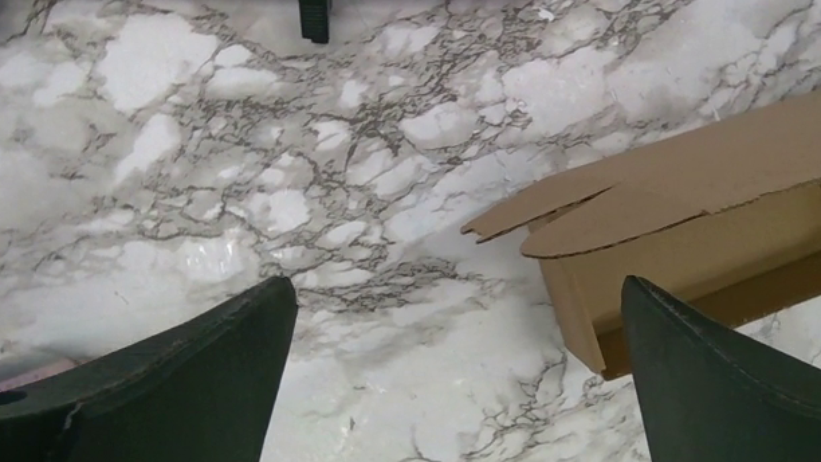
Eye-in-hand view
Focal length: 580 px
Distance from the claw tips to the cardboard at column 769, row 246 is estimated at 25.4 cm.
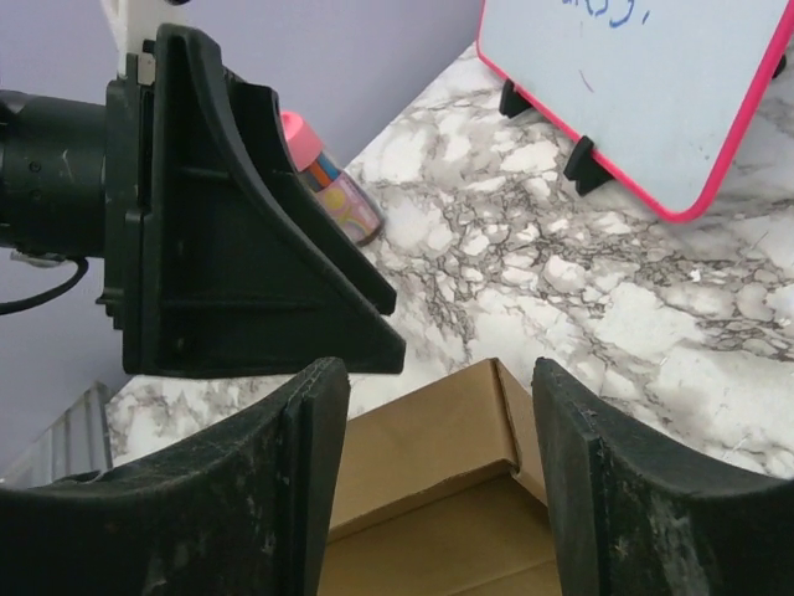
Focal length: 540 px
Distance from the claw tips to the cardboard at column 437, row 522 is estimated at 17.4 cm.
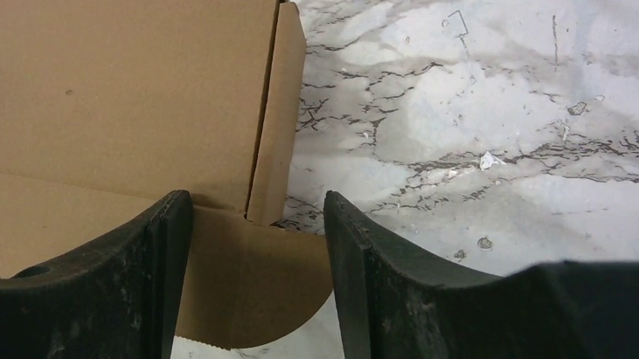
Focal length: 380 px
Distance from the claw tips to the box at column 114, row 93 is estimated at 7.8 cm.
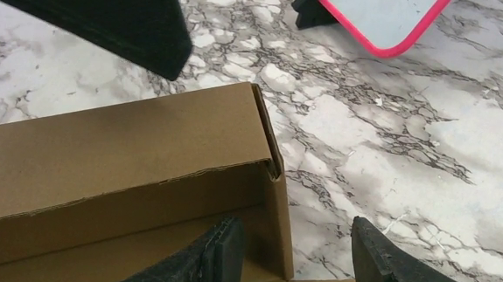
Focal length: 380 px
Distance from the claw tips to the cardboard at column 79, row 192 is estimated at 7.5 cm.
